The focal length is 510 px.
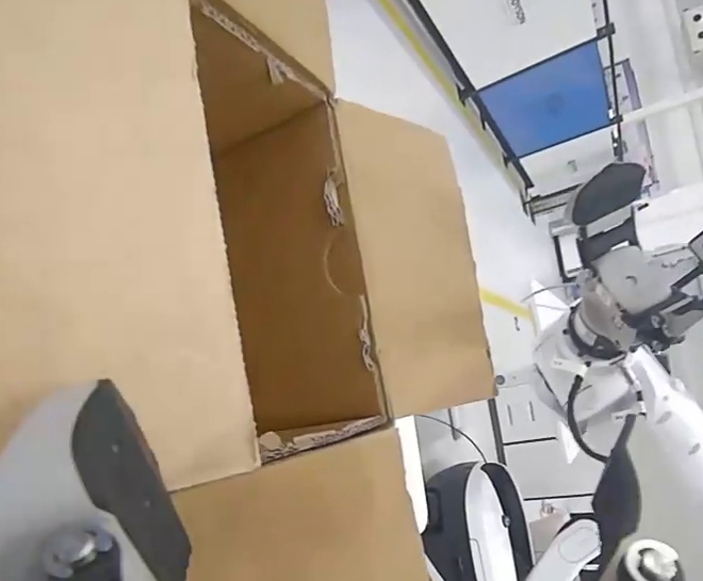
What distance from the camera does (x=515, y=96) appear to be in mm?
4407

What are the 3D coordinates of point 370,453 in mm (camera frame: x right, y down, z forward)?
(12, 99, 299)

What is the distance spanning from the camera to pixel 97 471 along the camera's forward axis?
0.090 m

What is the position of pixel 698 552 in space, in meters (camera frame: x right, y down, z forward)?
(0.060, 0.044, 0.076)

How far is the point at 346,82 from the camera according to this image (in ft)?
8.085

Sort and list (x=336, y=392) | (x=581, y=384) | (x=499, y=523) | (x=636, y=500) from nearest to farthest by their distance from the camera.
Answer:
(x=636, y=500) < (x=336, y=392) < (x=581, y=384) < (x=499, y=523)

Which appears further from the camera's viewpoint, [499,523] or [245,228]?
[499,523]

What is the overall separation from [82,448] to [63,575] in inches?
0.95

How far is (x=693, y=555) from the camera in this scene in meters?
0.076

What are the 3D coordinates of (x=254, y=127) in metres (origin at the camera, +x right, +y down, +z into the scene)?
(-0.067, -0.111, 0.382)

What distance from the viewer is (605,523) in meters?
0.092

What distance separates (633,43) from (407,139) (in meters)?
5.732

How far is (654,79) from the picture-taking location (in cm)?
520.2

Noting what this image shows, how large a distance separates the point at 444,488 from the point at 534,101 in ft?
12.073

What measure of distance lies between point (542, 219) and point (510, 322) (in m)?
2.277

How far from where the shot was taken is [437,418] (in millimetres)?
2358

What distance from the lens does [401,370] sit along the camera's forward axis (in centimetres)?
36.1

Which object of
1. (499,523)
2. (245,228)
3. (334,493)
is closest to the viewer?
(334,493)

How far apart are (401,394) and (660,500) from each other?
272mm

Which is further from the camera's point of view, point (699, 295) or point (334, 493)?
point (699, 295)

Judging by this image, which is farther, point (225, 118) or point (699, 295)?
point (699, 295)

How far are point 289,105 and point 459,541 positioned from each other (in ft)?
5.762

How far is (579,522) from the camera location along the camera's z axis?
1.701 m
